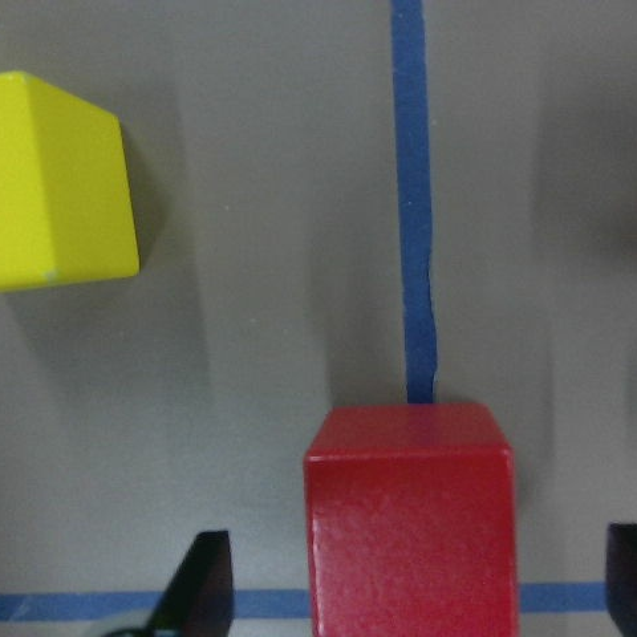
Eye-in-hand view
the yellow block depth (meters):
0.146
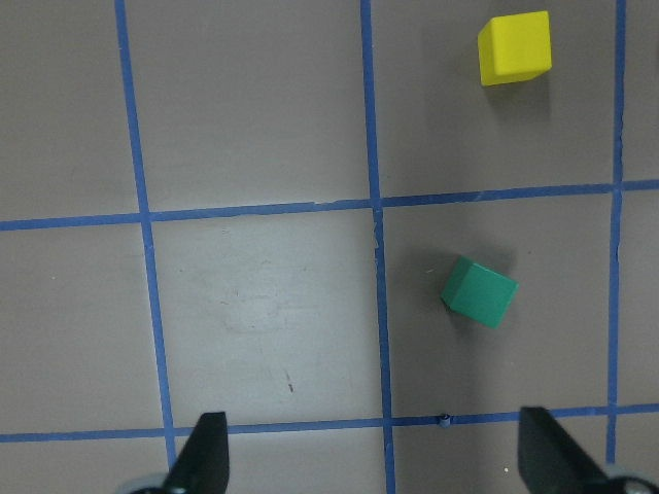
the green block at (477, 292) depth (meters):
0.446
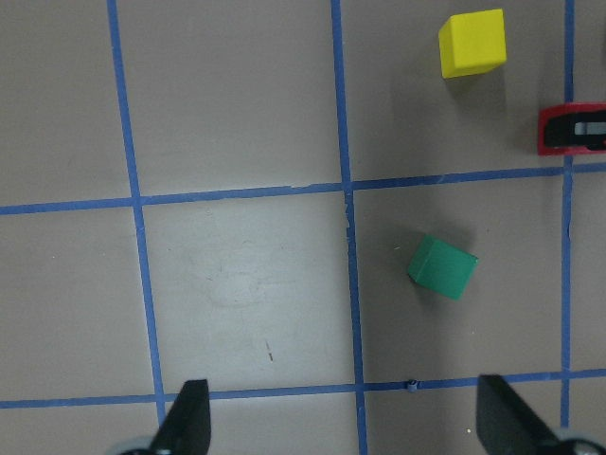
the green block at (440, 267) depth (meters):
0.449
